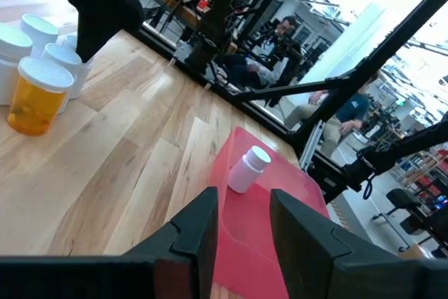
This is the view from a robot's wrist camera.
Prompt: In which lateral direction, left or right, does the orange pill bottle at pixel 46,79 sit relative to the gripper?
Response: I'm going with left.

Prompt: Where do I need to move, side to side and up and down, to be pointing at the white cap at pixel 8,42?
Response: Move 208 millimetres left and 68 millimetres up to align with the white cap at pixel 8,42.

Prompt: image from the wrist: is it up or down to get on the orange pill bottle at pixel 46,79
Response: Go up.

